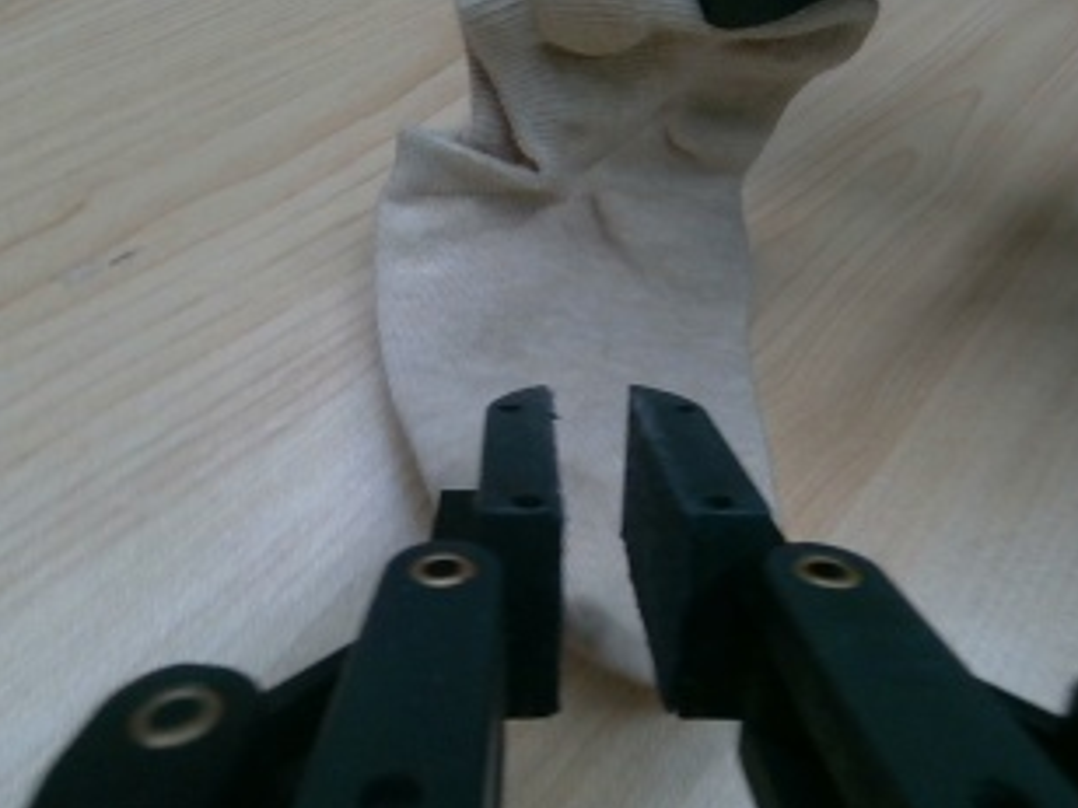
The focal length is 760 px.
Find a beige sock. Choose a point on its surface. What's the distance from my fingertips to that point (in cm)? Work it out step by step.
Where the fingertips would meet: at (579, 460), depth ≈ 11.4 cm
Beige sock: at (561, 260), depth ≈ 17.7 cm
Forward = object depth − fingertip depth = 17.7 − 11.4 = 6.3 cm
Right of the fingertips ≈ 0.1 cm
Down from the fingertips ≈ -4.2 cm
Straight-line distance = √(forward² + right² + down²) = √(6.3² + 0.1² + (-4.2)²) = 7.6 cm
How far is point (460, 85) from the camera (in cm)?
22.1
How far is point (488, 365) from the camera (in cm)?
16.2
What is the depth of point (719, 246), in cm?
18.1
